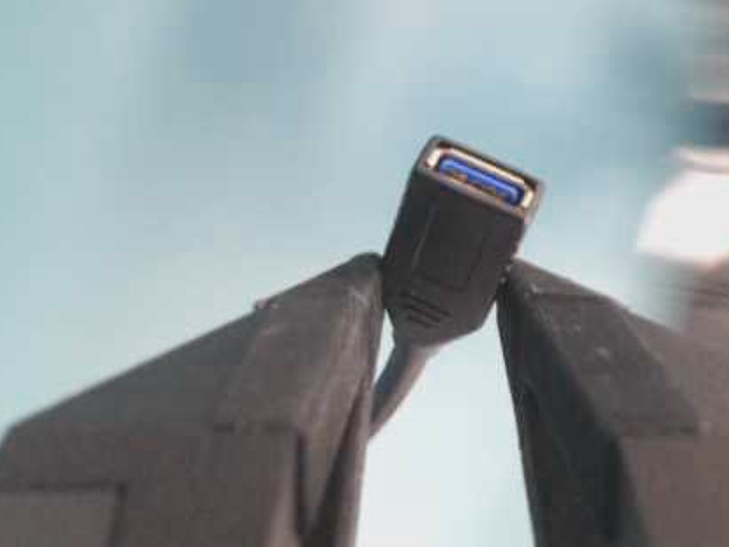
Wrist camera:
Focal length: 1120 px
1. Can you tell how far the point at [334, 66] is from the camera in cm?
~33.0 cm
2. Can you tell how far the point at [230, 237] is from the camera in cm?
~32.1 cm
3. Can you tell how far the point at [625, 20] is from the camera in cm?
~41.1 cm
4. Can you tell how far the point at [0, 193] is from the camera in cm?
~28.2 cm
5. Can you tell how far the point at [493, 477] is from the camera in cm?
~40.0 cm
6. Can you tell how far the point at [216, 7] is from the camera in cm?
~30.8 cm
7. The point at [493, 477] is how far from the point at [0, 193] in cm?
~20.3 cm
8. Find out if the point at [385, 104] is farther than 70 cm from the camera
No
